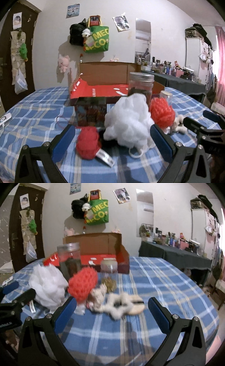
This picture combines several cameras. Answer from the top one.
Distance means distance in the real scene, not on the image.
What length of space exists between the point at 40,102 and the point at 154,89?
51.5 cm

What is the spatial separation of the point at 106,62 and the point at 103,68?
3.8cm

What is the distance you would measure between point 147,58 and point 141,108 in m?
1.50

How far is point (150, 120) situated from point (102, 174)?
0.393 feet

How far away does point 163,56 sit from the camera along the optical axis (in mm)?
1414

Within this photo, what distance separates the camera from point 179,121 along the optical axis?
0.20 metres

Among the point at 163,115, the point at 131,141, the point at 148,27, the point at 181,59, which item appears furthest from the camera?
the point at 181,59

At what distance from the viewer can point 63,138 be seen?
2.87 inches

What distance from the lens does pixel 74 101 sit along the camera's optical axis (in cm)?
26.7

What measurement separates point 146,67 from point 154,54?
33.0 centimetres

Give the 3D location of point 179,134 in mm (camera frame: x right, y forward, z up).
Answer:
(174, 164, -106)

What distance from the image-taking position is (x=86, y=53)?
1217 mm

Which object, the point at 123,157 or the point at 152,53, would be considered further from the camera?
the point at 152,53

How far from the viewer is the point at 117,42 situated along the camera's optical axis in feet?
4.07

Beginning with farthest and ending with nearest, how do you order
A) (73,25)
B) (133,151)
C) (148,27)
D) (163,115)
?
1. (148,27)
2. (73,25)
3. (163,115)
4. (133,151)

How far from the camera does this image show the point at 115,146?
0.15 metres

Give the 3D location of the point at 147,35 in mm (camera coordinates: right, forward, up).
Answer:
(599, 1257, 963)

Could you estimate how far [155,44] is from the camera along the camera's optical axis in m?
1.32

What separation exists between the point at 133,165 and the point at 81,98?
6.90 inches

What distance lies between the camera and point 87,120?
188 mm

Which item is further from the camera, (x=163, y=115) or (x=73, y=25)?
(x=73, y=25)

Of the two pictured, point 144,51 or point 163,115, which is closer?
point 163,115

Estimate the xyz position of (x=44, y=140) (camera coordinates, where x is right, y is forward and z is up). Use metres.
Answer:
(-0.148, 0.132, -0.102)
